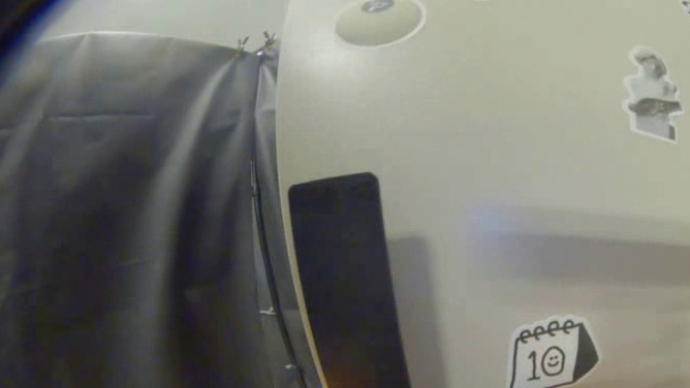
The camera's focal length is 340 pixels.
**What is the true 3D distance from the point at column 275, row 357 to the point at column 265, row 216, in inches? Reply in plain English.**
Somewhere around 16.4 inches.

**What's the camera depth reading for the point at column 240, row 161, in inches? Reply in plain English.**
The camera is 34.7 inches from the point at column 240, row 161.

**From the point at column 194, row 221, how far is the point at column 233, row 359, in inches? Reply in plain English.**
Best guess: 15.2 inches.

**The point at column 242, row 58 from the point at column 240, row 161, distance, in inches? Reply in plain English.**
16.1 inches

